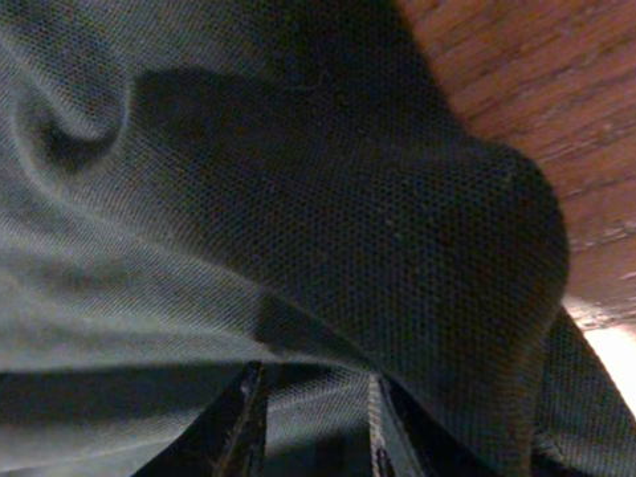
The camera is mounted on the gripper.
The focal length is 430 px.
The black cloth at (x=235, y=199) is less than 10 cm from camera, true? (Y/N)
Y
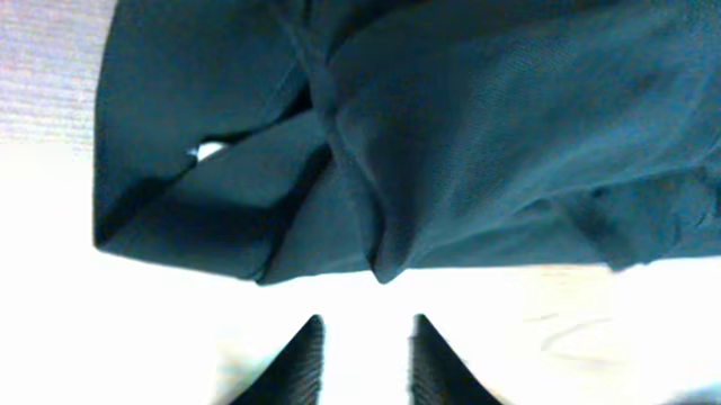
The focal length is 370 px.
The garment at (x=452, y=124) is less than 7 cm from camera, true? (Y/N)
N
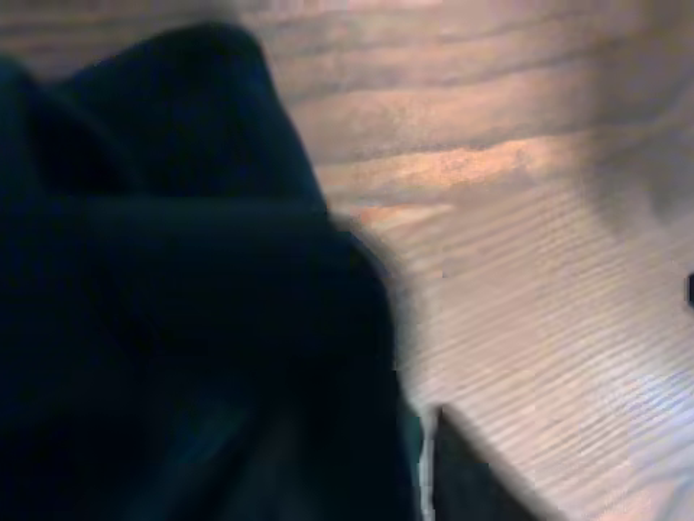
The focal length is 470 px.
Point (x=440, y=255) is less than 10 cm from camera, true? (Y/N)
N
